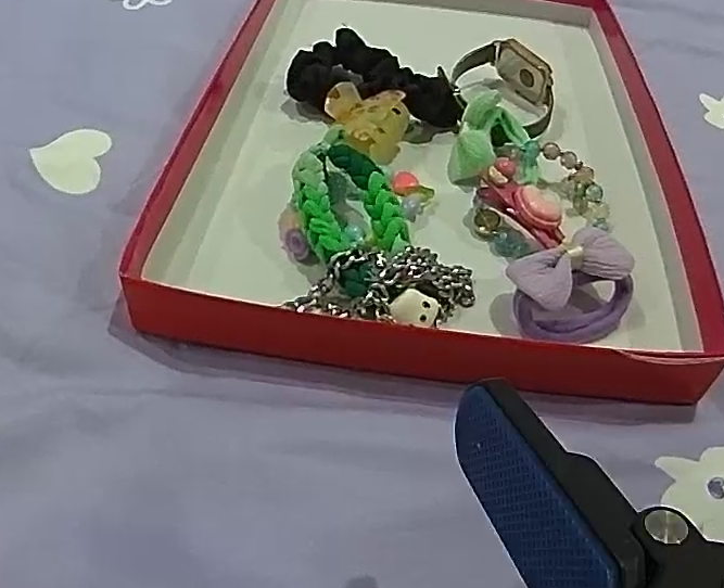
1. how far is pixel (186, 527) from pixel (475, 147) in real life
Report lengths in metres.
about 0.195 metres
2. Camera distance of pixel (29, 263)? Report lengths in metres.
about 0.229 metres
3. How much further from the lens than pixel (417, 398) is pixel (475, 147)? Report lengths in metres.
about 0.071 metres
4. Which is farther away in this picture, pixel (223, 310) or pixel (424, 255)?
pixel (424, 255)
